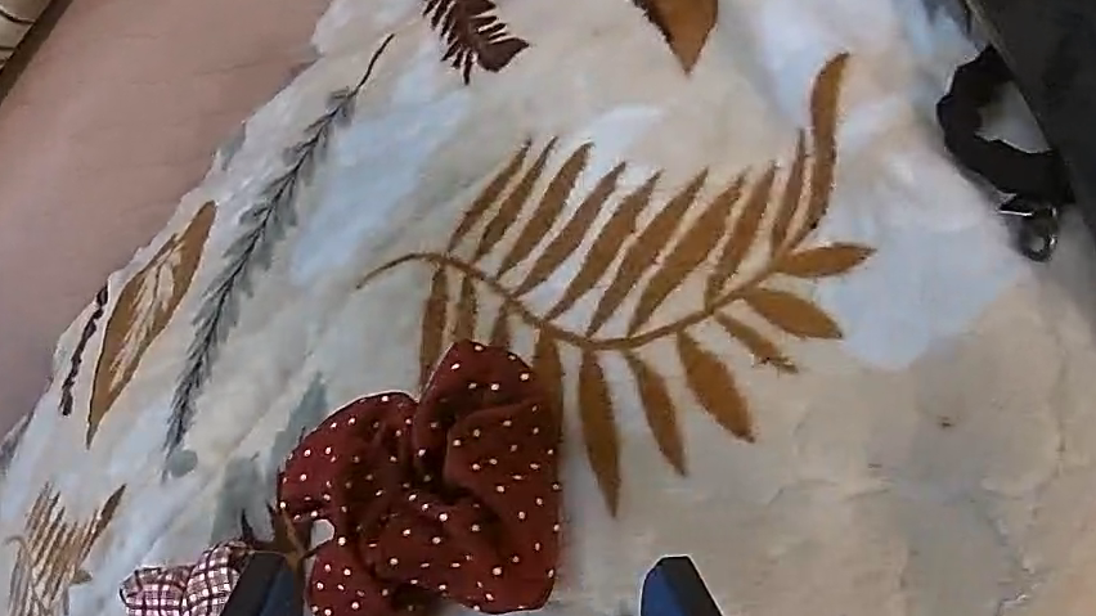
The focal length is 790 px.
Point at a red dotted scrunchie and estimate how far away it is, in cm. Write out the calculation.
Location: (431, 508)
Edges: (332, 534), (559, 453)
Apparent size = √((559 − 332)² + (534 − 453)²) = 241 px
True size ≈ 6.3 cm
Distance from the camera = focal length × true size ÷ apparent size = 790 × 6.3 ÷ 241 = 20.7 cm
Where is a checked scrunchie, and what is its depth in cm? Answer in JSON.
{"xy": [174, 611], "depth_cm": 26.0}
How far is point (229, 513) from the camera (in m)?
0.315
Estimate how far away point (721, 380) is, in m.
0.184
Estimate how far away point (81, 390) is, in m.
0.514
